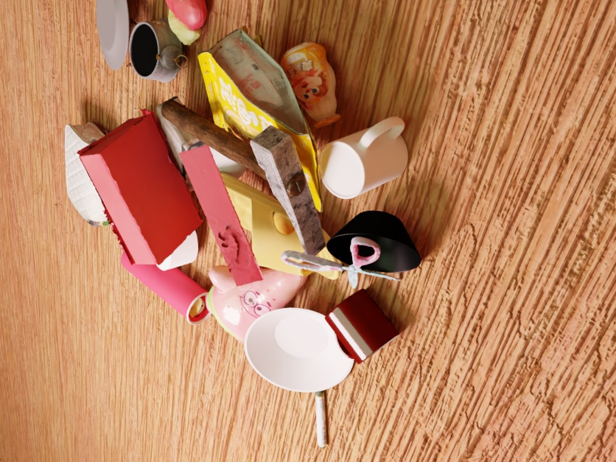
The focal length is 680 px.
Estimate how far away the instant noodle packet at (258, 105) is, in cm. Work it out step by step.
Edges: (238, 28), (320, 212)
Physical span: about 26.9 cm
Apparent span = sqrt((320 - 238)^2 + (212 - 28)^2) = 201 px
Distance = focal length * physical span / apparent span = 680 * 26.9 / 201 = 91.0 cm
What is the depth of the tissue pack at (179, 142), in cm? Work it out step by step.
Edges: (155, 108), (191, 189)
Physical span: about 14.7 cm
Apparent span = sqrt((191 - 155)^2 + (189 - 108)^2) = 89 px
Distance = focal length * physical span / apparent span = 680 * 14.7 / 89 = 112.3 cm
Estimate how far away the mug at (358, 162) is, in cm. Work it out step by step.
Edges: (321, 180), (406, 143)
Physical span: about 11.5 cm
Apparent span = sqrt((406 - 321)^2 + (180 - 143)^2) = 93 px
Distance = focal length * physical span / apparent span = 680 * 11.5 / 93 = 84.1 cm
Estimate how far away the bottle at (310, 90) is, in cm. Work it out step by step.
Edges: (297, 44), (333, 122)
Physical span: about 11.4 cm
Apparent span = sqrt((333 - 297)^2 + (122 - 44)^2) = 86 px
Distance = focal length * physical span / apparent span = 680 * 11.4 / 86 = 90.1 cm
